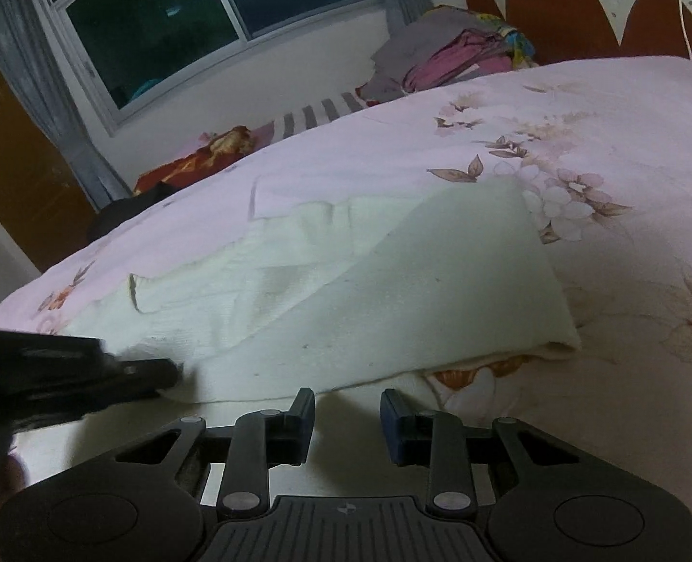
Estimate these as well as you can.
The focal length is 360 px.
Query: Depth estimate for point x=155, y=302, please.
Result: ~286 millimetres.
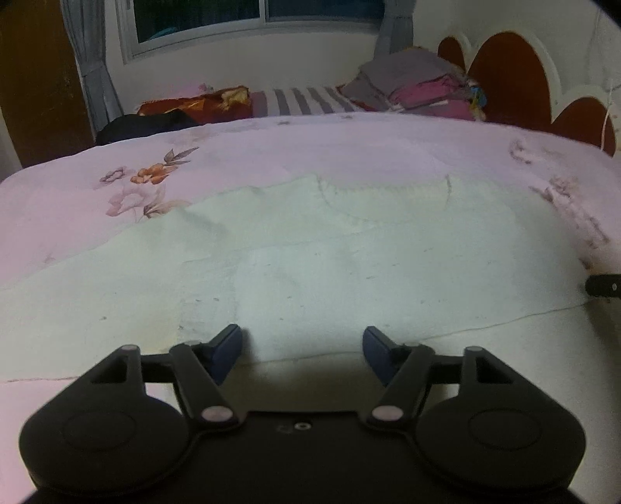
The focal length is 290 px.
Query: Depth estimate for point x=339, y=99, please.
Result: ~1326 millimetres.
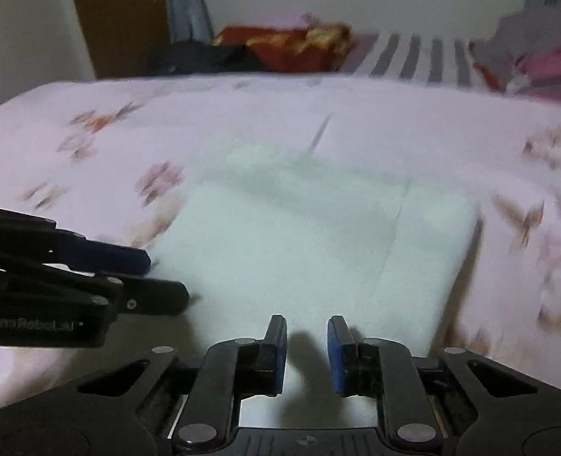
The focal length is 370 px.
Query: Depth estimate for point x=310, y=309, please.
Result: ~176 millimetres.
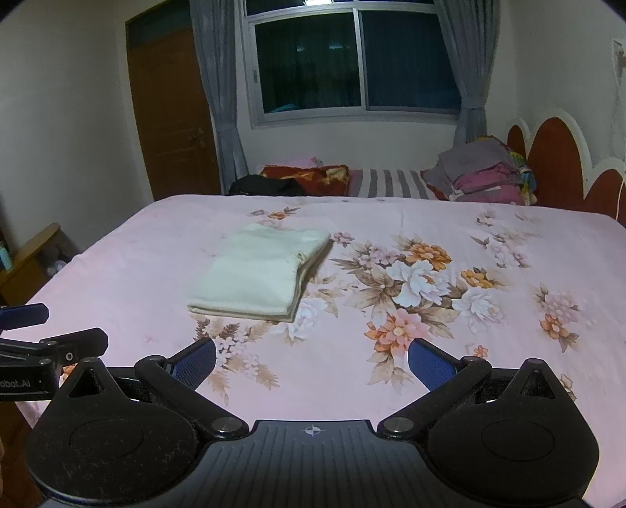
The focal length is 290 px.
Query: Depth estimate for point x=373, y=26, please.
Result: ~1502 millimetres.
